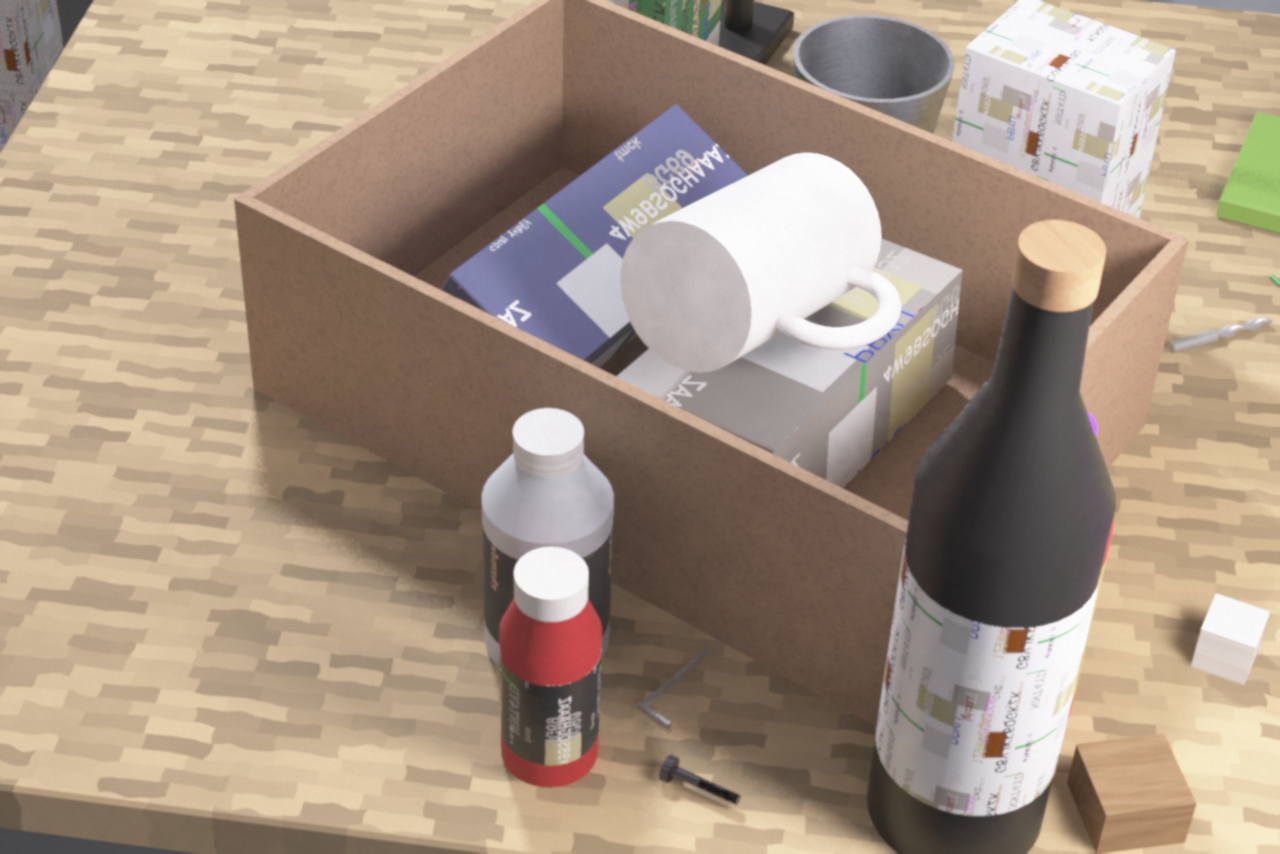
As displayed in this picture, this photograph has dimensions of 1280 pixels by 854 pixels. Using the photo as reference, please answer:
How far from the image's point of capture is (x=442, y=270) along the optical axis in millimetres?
1254

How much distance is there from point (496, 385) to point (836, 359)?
0.165 metres

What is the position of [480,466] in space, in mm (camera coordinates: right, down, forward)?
(-76, 19, 1096)

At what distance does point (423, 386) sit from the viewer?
1.089m

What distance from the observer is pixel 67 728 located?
3.293 feet

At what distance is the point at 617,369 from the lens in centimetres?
119.6

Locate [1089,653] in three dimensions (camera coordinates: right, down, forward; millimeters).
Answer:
(208, 105, 1058)

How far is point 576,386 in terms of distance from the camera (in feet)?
3.344

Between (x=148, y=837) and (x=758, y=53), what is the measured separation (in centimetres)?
65.3

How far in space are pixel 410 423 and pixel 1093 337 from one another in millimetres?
328

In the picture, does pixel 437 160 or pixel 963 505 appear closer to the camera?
pixel 963 505

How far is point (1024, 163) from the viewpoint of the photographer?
1164 millimetres

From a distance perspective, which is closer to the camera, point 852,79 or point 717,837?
point 717,837

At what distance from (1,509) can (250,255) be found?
0.172m

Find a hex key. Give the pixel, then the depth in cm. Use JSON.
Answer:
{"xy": [665, 687], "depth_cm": 102.9}

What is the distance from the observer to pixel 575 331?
3.667ft

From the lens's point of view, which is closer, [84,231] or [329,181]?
[329,181]

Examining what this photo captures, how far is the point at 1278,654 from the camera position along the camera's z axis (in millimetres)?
1061
